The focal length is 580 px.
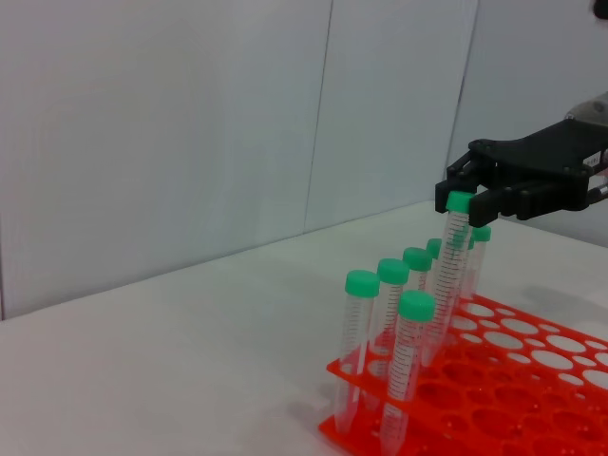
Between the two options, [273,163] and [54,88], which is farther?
[273,163]

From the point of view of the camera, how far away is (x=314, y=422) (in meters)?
0.403

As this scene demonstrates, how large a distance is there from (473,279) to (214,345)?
22.5 cm

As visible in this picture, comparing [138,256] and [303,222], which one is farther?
[303,222]

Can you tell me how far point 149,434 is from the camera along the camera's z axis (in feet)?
1.223

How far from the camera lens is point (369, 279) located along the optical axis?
0.350 metres

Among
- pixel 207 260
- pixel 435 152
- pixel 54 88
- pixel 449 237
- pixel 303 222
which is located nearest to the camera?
pixel 449 237

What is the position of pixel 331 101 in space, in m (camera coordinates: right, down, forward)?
(0.042, -0.164, 0.733)

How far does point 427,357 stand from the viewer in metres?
0.393

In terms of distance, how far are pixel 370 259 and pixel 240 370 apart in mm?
304

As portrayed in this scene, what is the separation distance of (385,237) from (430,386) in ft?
1.448

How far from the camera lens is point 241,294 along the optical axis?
57.9 cm

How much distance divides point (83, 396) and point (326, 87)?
1.537ft

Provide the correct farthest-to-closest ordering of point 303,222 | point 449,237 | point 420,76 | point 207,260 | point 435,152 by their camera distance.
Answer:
point 435,152, point 420,76, point 303,222, point 207,260, point 449,237

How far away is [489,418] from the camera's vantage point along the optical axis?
0.345m

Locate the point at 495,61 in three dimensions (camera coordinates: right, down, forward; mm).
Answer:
(318, -273, 939)

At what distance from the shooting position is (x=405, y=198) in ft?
3.127

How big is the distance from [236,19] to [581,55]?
55.7 cm

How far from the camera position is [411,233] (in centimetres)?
83.3

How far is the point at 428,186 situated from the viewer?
3.283 ft

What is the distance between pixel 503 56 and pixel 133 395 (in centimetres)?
78.9

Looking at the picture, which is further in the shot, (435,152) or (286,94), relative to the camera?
(435,152)

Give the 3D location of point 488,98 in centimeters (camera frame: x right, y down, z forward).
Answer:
(31.3, -21.7, 95.5)
